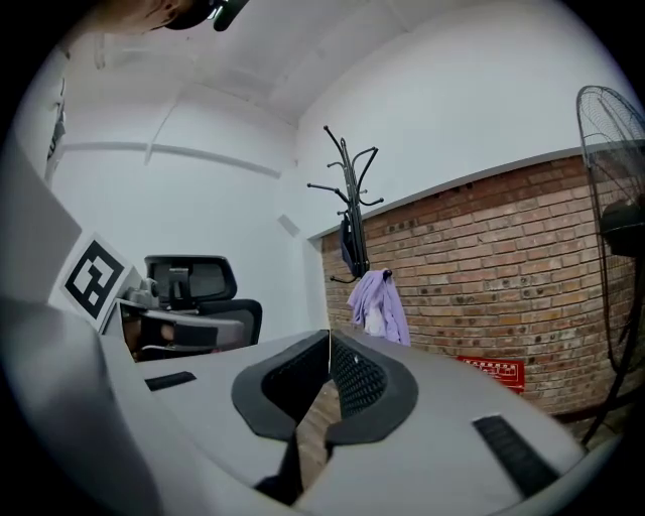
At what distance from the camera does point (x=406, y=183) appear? Roughly 713 mm.
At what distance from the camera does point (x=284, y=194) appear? Roughly 1383 mm.
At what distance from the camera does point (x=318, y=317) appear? Roughly 1320 mm.
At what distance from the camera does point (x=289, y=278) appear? Roughly 1358 mm.
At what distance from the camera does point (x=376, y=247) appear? Roughly 1015 mm.
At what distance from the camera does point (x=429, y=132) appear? Roughly 578 mm.
